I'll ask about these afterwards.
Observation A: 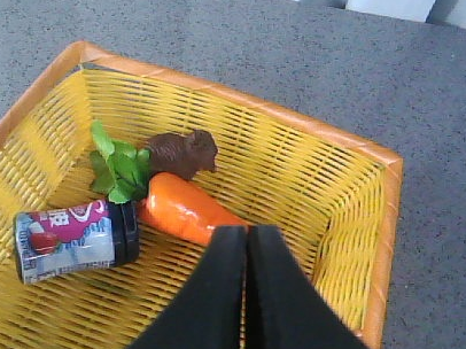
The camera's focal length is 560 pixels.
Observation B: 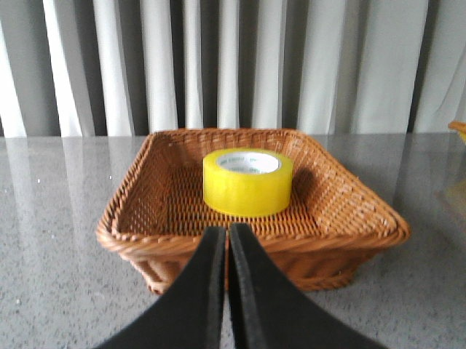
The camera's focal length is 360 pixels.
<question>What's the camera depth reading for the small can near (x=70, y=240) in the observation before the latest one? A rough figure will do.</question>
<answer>38 centimetres</answer>
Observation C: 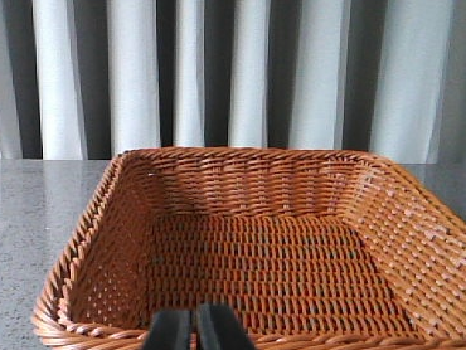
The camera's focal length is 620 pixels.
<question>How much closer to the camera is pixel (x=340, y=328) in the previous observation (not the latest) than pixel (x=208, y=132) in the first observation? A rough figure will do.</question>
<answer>39 centimetres</answer>
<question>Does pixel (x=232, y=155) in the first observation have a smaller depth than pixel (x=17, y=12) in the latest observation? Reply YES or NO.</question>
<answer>YES</answer>
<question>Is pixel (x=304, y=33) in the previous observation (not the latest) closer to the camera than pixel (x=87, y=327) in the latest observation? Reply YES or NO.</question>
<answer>NO</answer>
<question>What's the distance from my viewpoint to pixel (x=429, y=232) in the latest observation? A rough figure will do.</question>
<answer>42 centimetres</answer>
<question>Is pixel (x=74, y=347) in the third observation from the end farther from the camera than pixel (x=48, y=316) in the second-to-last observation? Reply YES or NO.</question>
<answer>YES</answer>
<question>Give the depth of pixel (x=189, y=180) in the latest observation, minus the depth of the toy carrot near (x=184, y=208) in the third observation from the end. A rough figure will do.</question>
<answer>15 centimetres</answer>
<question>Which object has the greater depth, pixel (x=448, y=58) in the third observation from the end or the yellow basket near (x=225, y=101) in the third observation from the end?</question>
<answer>pixel (x=448, y=58) in the third observation from the end</answer>
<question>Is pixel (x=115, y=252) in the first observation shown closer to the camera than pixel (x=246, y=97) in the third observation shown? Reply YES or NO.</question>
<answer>YES</answer>
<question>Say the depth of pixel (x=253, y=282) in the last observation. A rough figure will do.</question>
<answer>43 centimetres</answer>
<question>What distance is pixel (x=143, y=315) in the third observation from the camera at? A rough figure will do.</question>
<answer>39 centimetres</answer>
